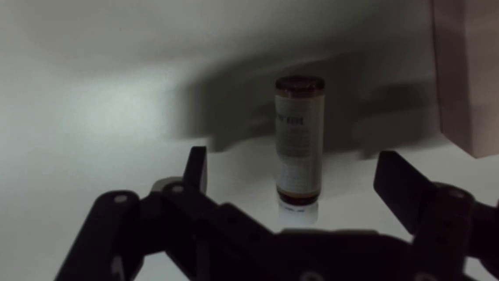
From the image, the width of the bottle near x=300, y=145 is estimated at 2.3 centimetres.
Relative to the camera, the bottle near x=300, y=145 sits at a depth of 15.5 centimetres.
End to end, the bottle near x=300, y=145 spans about 6.9 centimetres.
